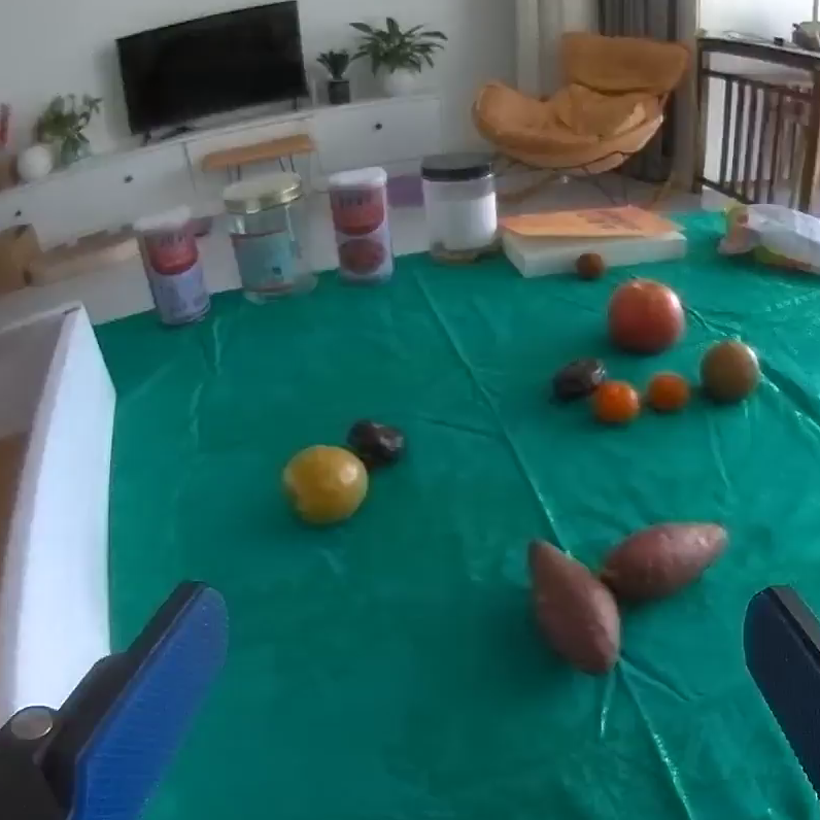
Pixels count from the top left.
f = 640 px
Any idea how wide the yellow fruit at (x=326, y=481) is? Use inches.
It's about 2.0 in across.
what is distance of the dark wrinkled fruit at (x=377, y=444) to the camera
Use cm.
Somewhere near 42.2 cm.
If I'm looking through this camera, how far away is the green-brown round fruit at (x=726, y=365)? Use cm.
46.7 cm, roughly.
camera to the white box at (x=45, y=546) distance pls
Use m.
Approximately 0.263 m.
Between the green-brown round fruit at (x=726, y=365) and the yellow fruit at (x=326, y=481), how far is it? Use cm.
roughly 30.8 cm
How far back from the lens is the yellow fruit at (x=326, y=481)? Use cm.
It's about 37.4 cm away.
